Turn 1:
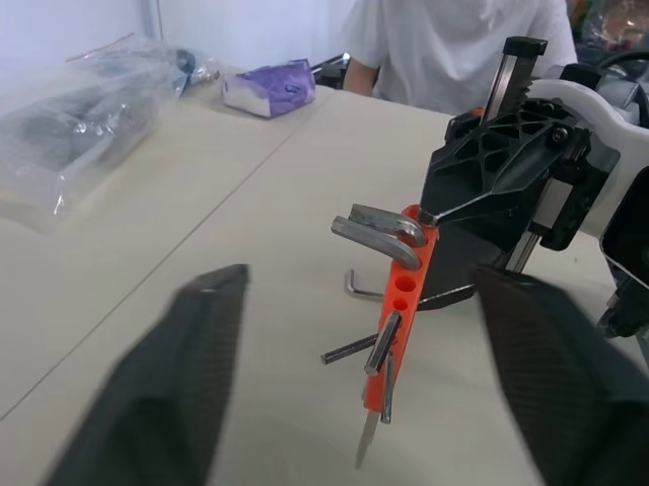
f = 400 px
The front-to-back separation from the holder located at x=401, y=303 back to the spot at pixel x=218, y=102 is 485 mm.
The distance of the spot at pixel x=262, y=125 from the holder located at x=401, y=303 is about 483 mm.
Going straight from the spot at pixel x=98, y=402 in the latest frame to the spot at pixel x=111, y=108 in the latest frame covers 436 mm.
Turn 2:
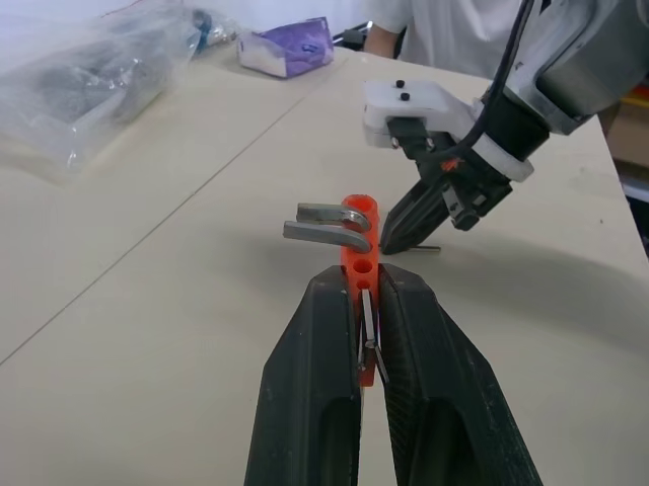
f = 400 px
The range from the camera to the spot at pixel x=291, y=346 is 68 mm.
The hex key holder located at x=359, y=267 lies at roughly 94 mm from the camera.
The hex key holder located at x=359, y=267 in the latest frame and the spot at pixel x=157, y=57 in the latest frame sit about 463 mm from each other.
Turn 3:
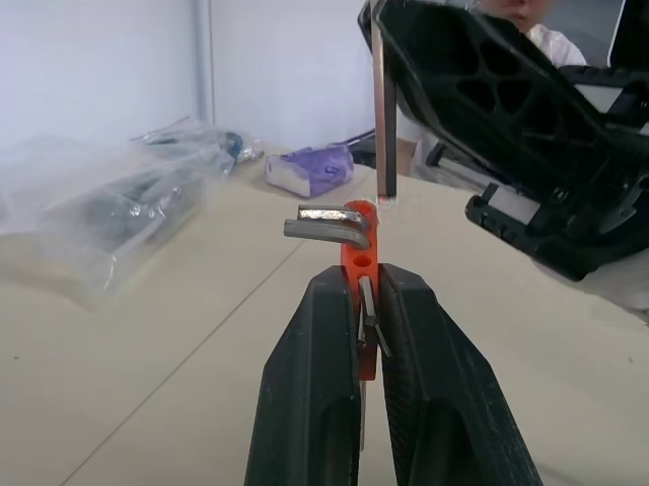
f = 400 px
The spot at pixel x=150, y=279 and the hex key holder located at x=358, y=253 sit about 348 mm from each other.
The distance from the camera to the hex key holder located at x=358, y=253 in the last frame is 92 mm.
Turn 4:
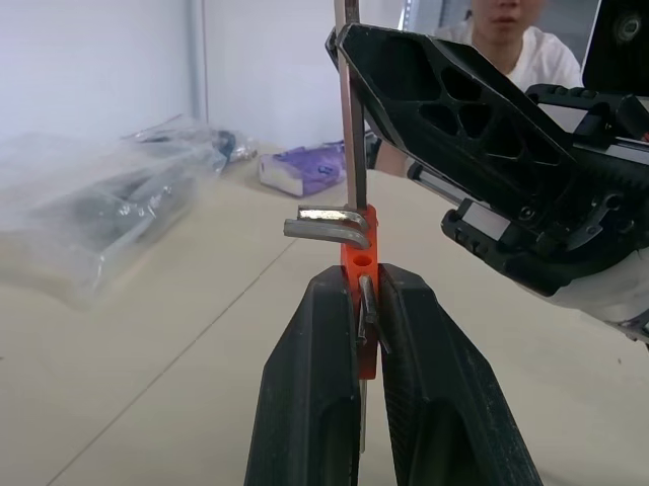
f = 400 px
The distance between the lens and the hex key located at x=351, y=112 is 86 mm.
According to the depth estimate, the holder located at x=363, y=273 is 91 mm from the camera.
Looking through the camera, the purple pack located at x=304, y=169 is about 576 mm away.
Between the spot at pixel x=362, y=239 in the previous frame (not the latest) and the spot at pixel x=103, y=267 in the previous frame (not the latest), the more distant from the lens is the spot at pixel x=103, y=267 in the previous frame (not the latest).
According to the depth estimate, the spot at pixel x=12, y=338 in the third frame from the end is 222 mm from the camera.
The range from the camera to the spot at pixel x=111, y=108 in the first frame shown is 417 mm.
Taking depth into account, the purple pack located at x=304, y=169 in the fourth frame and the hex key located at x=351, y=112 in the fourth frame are 497 mm apart.
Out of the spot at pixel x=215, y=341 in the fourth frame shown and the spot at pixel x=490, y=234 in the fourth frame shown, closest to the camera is the spot at pixel x=490, y=234 in the fourth frame shown.
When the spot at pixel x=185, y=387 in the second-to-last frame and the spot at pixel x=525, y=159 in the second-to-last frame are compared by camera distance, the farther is the spot at pixel x=185, y=387 in the second-to-last frame.
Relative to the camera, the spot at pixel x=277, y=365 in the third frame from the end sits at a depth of 66 mm.
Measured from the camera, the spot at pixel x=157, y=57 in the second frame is 450 mm away.
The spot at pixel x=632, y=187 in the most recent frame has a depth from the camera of 92 mm.
